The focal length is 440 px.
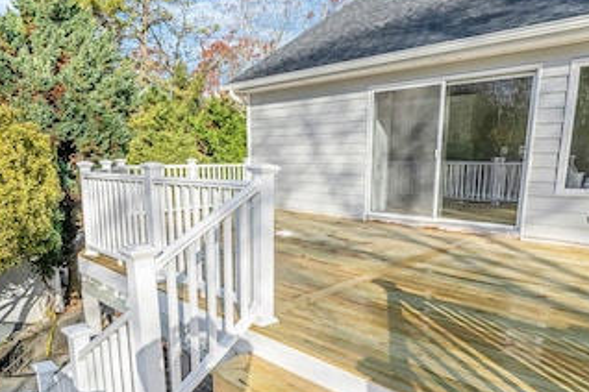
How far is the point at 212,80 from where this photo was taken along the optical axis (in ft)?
56.0

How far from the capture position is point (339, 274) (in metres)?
3.70

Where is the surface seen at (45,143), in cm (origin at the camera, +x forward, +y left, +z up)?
(589, 320, 64)

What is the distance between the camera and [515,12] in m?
4.94

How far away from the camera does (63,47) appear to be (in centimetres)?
755

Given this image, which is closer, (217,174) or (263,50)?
(217,174)

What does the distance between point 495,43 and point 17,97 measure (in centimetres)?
690

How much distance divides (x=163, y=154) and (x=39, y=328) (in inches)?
169

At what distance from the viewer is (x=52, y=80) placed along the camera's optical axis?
24.0 feet

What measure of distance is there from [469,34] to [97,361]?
474 cm

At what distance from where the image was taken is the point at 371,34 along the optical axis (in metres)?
6.74

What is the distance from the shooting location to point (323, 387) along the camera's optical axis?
7.14 ft

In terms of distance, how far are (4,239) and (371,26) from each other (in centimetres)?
583

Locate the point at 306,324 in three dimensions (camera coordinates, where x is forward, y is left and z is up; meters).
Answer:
(2.65, -0.08, -0.81)

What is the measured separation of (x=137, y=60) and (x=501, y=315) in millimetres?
15811

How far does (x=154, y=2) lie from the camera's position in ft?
51.2

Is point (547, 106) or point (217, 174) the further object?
point (217, 174)

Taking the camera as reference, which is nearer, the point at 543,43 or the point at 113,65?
the point at 543,43

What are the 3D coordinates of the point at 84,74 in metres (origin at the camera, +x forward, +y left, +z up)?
(7.61, 3.45, 1.95)

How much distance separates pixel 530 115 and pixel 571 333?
298 centimetres

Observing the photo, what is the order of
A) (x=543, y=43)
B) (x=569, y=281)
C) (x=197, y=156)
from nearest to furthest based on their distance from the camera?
(x=569, y=281)
(x=543, y=43)
(x=197, y=156)

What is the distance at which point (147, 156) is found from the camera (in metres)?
9.54

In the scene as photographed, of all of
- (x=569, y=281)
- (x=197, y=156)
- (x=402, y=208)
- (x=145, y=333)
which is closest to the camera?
(x=145, y=333)
